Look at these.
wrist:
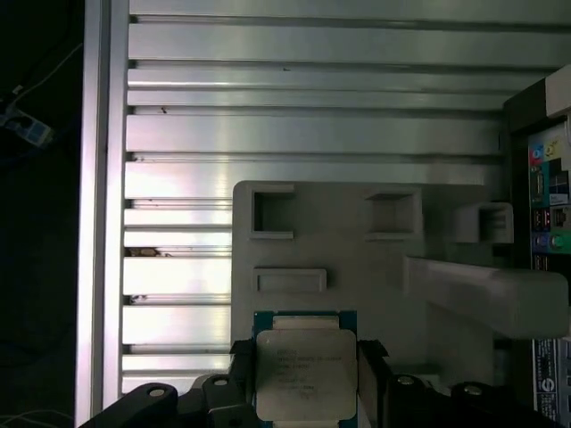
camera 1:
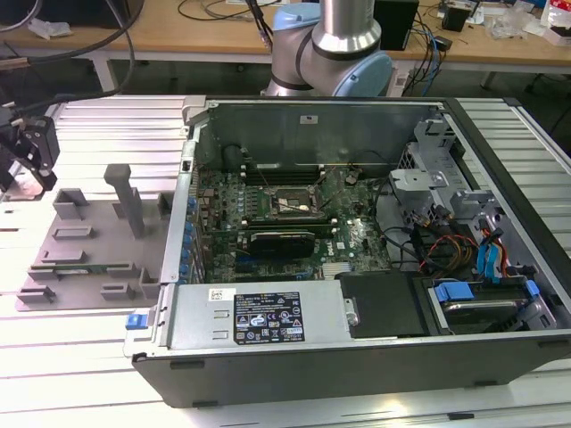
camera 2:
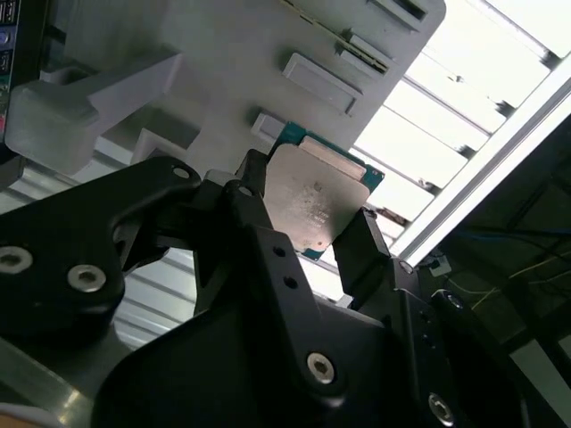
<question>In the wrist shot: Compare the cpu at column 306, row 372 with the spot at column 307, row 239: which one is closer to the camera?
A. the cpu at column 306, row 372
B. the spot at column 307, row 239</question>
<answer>A. the cpu at column 306, row 372</answer>
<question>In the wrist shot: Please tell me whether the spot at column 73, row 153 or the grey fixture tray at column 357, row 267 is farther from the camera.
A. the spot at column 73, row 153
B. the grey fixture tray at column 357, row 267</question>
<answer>A. the spot at column 73, row 153</answer>
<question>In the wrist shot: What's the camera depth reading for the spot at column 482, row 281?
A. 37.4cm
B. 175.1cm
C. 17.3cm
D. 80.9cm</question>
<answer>C. 17.3cm</answer>
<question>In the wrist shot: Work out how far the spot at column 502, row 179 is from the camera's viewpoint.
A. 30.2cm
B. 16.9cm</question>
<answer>A. 30.2cm</answer>
